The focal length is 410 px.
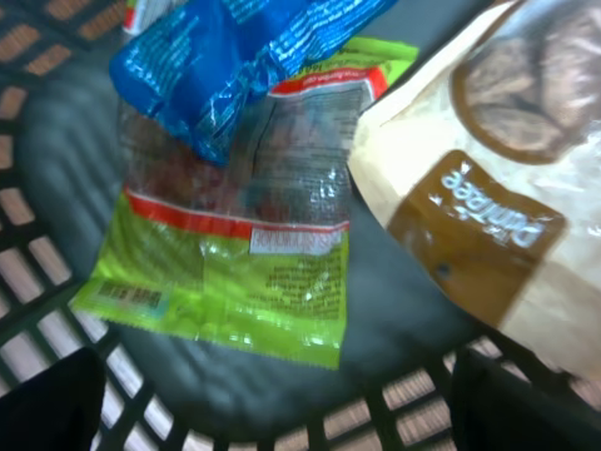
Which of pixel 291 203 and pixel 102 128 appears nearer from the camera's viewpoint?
pixel 291 203

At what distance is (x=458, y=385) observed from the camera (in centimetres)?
9.1

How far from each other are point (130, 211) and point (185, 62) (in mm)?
71

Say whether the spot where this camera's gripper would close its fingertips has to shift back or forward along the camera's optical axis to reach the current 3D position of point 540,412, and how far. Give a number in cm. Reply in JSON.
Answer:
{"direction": "back", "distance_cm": 2.8}

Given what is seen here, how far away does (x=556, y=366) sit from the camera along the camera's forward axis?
0.184m

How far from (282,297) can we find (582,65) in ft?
0.555

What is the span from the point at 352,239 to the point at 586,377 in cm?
11.4

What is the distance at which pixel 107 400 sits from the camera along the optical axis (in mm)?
189

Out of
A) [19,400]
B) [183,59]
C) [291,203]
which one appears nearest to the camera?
[19,400]

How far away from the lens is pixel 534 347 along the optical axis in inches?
7.41

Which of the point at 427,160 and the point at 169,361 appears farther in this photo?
the point at 169,361

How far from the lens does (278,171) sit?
0.181m

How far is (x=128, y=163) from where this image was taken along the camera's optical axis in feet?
0.584

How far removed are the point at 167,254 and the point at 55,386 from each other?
0.121 m

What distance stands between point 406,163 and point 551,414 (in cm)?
13.7

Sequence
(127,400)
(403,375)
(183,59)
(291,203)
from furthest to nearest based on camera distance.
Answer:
(403,375) → (127,400) → (291,203) → (183,59)

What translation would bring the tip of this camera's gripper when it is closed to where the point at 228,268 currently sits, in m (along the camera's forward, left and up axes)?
(0.094, 0.026, 0.014)

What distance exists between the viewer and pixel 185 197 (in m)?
0.183

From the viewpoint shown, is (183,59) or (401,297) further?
(401,297)

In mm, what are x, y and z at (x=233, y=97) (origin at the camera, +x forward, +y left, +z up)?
(166, 28, 53)

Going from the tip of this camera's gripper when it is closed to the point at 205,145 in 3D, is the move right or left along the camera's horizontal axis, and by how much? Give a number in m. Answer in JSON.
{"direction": "left", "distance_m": 0.034}

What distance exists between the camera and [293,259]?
189mm

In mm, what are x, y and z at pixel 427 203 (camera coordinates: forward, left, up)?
(191, -58, 10)

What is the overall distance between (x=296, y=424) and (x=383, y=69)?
0.192m

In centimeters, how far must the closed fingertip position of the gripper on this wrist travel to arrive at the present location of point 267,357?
15.0

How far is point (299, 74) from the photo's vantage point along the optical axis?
0.645 feet

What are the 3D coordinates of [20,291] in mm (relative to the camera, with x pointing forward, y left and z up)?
(173, 126, -30)
